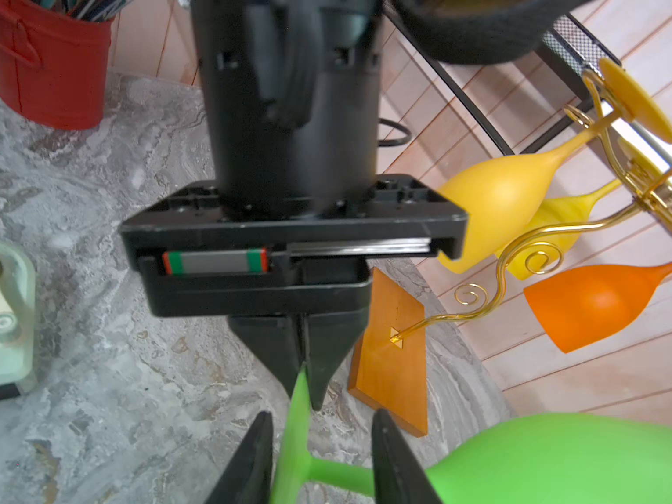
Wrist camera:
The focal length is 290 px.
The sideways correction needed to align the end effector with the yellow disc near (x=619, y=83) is 19.7 centimeters to the right.
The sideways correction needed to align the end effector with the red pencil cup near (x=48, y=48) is 25.8 centimeters to the left.
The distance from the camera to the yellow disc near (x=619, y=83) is 19.7 centimeters.
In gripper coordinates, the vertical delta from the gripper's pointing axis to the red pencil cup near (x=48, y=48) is 13.0 centimeters up.
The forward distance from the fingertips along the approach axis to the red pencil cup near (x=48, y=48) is 26.2 centimeters.
